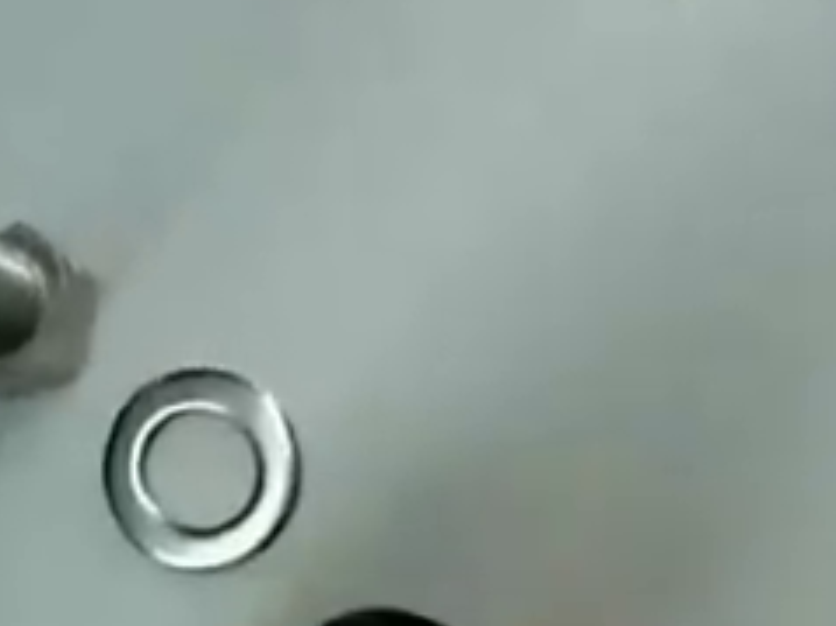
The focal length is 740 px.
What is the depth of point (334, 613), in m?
0.133
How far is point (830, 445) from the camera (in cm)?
13.6
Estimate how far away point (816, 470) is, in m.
0.135
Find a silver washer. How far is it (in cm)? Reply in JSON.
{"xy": [211, 393], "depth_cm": 14.0}
